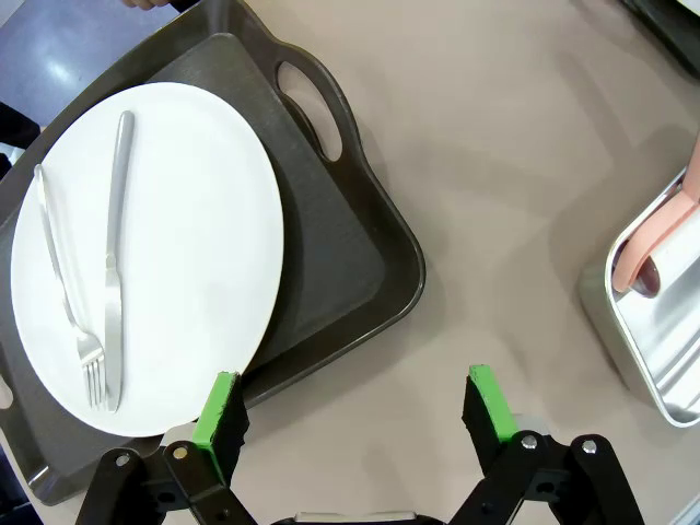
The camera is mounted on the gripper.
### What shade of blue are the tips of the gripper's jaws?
The tips of the gripper's jaws are not blue; they are bright green.

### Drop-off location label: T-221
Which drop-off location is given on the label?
The drop-off location is T-221.

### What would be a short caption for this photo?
Robot gripper above a table setting

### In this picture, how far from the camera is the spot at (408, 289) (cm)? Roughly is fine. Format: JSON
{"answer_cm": 22}

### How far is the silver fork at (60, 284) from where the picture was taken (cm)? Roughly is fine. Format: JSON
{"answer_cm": 25}

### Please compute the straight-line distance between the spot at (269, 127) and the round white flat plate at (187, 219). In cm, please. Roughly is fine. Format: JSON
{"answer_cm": 8}

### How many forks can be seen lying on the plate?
There is one fork on the plate.

